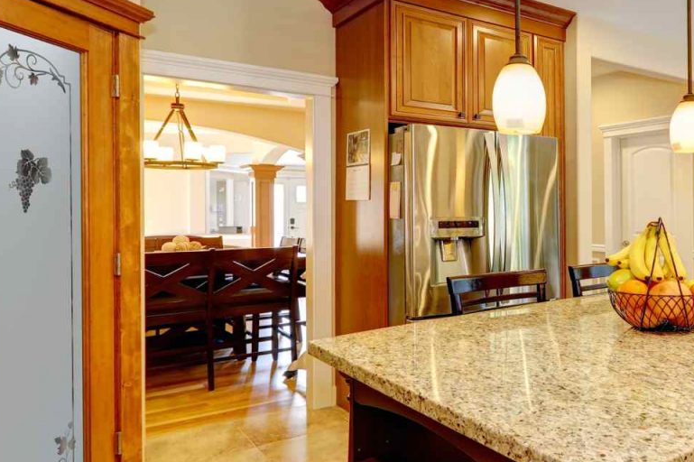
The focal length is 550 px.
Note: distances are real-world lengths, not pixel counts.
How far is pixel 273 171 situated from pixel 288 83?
18.4ft

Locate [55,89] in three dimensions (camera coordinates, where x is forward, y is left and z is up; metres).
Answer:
(1.87, 0.98, 0.47)

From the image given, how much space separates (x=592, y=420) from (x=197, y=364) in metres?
3.84

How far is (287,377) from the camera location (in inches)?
153

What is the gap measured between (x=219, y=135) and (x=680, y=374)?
894cm

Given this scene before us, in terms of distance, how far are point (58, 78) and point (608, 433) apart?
6.31 ft

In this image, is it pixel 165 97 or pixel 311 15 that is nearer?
pixel 311 15

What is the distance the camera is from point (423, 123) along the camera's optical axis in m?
3.07

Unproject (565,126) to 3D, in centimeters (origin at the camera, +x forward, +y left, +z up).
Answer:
(359, -142, 68)

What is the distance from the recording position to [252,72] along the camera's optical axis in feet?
9.97

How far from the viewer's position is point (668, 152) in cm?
473

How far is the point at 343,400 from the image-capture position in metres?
3.33

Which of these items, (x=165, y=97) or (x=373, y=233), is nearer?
(x=373, y=233)

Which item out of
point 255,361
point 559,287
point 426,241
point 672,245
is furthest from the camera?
point 255,361

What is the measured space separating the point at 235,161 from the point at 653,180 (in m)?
7.15

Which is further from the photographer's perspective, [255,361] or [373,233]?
[255,361]

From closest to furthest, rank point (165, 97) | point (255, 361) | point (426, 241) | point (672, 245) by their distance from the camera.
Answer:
point (672, 245), point (426, 241), point (255, 361), point (165, 97)

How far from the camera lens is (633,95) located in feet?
16.2

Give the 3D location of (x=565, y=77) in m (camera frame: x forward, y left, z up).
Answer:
(3.60, -1.42, 1.00)

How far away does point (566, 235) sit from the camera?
3.63m

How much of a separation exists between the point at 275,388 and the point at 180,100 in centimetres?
365

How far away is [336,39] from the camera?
3.37 meters

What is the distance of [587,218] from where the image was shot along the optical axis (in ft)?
11.8
